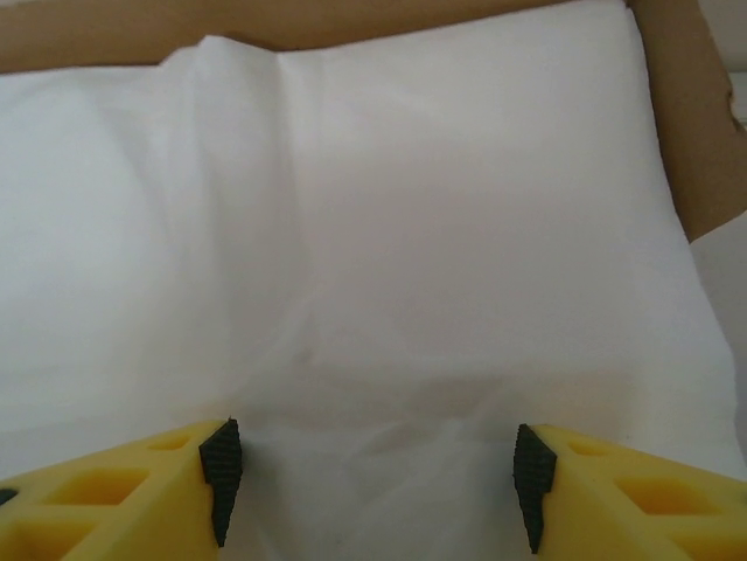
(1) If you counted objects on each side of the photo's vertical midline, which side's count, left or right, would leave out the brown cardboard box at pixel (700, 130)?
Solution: left
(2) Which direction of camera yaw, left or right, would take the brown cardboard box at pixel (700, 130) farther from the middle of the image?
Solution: left
